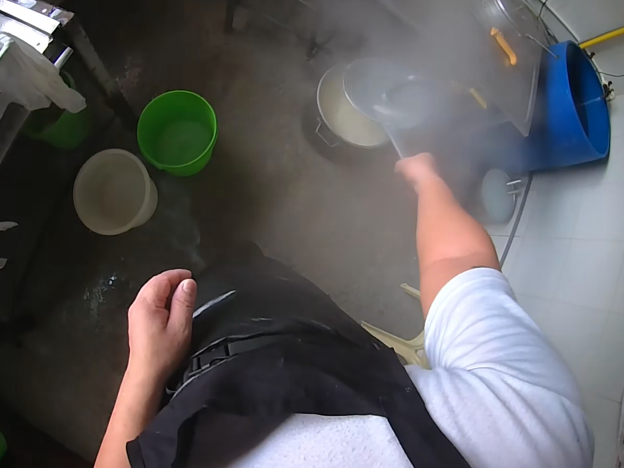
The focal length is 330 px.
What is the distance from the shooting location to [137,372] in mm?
305

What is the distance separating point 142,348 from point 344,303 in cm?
121.8

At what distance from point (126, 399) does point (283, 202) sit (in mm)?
1143

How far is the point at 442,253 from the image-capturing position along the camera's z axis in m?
0.394

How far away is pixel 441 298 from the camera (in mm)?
312

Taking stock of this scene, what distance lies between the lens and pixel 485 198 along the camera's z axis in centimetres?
140.6

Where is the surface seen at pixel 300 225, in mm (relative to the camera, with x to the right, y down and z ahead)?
(-49, -35, 1399)

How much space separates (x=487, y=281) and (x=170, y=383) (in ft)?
1.188

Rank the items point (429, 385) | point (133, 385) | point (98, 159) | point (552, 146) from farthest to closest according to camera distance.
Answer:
point (552, 146)
point (98, 159)
point (133, 385)
point (429, 385)

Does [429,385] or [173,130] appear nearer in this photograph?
[429,385]

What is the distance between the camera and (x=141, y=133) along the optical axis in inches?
38.17

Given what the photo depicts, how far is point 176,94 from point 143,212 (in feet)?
1.384

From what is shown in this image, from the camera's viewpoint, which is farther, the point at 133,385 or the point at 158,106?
the point at 158,106

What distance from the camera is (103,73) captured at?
73.1cm

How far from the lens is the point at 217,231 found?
1293 millimetres

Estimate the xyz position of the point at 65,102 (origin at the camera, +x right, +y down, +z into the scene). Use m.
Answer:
(-0.571, -0.310, 0.549)

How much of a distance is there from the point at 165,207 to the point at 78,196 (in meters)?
0.403

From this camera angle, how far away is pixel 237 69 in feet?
4.324

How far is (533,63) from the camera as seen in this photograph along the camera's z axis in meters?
0.871

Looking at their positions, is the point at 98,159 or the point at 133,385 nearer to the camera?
the point at 133,385

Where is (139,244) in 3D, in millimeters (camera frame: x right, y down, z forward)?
(-709, 45, 1208)

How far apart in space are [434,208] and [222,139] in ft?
3.612

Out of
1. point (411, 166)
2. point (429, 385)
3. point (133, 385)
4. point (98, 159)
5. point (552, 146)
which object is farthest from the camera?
point (552, 146)
